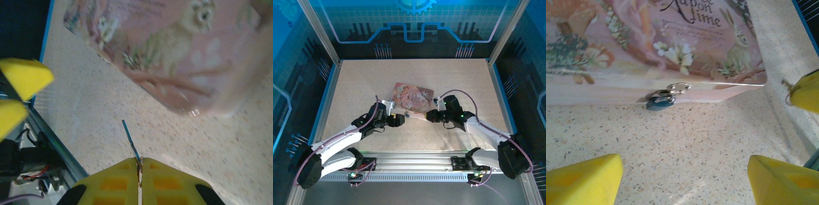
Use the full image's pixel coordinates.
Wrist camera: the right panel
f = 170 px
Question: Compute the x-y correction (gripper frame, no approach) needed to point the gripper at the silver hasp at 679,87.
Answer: 0.5 cm to the left / 1.7 cm up

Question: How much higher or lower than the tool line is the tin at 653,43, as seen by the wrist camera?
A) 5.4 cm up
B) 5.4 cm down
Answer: A

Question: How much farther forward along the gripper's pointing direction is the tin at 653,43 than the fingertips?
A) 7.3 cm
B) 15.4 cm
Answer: A

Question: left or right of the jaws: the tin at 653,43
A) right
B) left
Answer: B

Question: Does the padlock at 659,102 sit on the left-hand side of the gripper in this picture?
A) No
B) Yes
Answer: B

